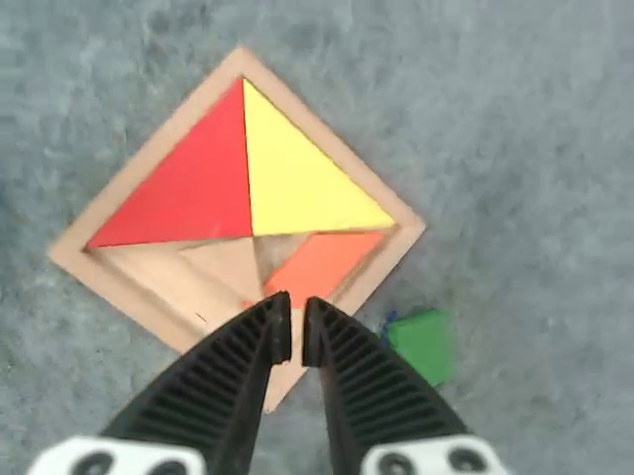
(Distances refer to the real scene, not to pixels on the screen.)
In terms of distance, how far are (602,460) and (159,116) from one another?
1.073 feet

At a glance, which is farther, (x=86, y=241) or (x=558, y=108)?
(x=558, y=108)

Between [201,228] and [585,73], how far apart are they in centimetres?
22.4

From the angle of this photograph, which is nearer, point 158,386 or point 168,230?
point 158,386

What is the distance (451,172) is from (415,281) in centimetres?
6.1

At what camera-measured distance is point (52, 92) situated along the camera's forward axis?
19.7cm

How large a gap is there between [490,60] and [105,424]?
0.871 ft

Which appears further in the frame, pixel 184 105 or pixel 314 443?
pixel 314 443

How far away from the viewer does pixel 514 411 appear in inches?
10.29

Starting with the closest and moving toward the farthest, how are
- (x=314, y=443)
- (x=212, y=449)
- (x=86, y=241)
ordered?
1. (x=212, y=449)
2. (x=86, y=241)
3. (x=314, y=443)

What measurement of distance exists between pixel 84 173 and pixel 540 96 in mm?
235

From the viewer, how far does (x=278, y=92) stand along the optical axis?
0.21 m

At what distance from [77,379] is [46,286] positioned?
0.05m

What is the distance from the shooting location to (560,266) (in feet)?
0.85

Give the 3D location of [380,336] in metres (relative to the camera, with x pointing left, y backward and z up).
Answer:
(-0.037, -0.241, -0.056)

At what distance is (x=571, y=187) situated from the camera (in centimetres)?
25.5

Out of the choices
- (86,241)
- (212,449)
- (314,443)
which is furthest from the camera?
(314,443)

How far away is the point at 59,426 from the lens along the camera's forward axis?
0.691 feet

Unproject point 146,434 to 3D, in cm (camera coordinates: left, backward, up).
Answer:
(2.9, -8.0, -3.6)

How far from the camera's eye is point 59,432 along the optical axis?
0.21m

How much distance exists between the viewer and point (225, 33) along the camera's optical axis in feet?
0.69

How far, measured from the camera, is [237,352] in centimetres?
10.4

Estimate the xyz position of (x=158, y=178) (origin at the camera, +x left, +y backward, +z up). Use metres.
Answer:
(0.069, -0.203, 0.024)
